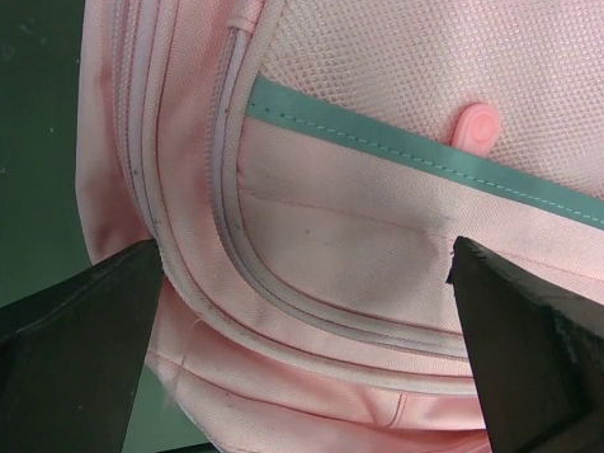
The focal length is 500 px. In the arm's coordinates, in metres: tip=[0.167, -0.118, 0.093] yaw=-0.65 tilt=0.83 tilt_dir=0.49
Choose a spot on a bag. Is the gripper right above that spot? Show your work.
Bag: at (293, 42)
Where the gripper would land: (305, 252)
Gap right in the image ≈ -0.009 m
Gap up in the image ≈ 0.058 m
Image right, in the arm's axes = (cos(yaw), sin(yaw)) = (cos(-0.65), sin(-0.65)) = (0.796, -0.605)
Image up, in the arm's axes = (-sin(yaw), cos(yaw)) = (0.605, 0.796)
Move = gap right × image right + gap up × image up = -0.009 × (0.796, -0.605) + 0.058 × (0.605, 0.796) = (0.028, 0.052) m
Target = tip + move = (0.167, -0.118) + (0.028, 0.052) = (0.195, -0.066) m
Length of the move = √(0.028² + 0.052²) = 0.059 m
Lined up (within 0.02 m)? 0.059 ≥ 0.02, so no
